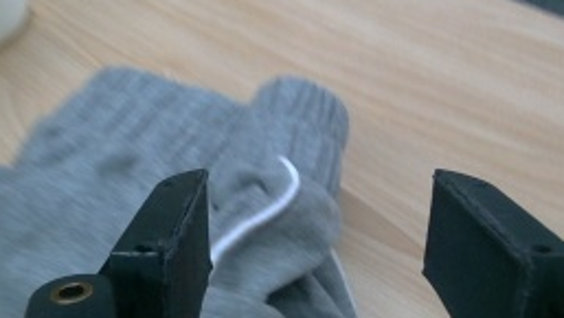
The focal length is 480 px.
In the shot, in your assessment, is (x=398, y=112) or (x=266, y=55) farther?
(x=266, y=55)

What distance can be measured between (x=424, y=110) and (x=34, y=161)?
0.192m

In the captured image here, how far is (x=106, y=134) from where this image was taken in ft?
0.665

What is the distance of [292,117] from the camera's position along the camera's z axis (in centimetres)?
17.5

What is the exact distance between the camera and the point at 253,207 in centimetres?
14.8

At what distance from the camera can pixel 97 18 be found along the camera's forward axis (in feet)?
1.048

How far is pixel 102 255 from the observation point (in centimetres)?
17.2

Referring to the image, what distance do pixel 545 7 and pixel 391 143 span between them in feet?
3.810

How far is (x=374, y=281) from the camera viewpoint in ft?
0.679

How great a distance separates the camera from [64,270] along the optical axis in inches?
6.57

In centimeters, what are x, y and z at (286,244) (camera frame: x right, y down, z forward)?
(0.1, 2.7, 14.8)

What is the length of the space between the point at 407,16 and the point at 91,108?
19.9 centimetres

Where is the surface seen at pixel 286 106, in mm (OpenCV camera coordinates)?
(2, -19, 177)

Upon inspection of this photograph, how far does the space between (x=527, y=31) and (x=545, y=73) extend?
35 mm

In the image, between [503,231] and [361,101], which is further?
[361,101]

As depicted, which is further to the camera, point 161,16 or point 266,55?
point 161,16

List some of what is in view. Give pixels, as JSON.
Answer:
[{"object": "white cord", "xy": [264, 213]}]

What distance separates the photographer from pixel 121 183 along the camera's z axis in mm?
187
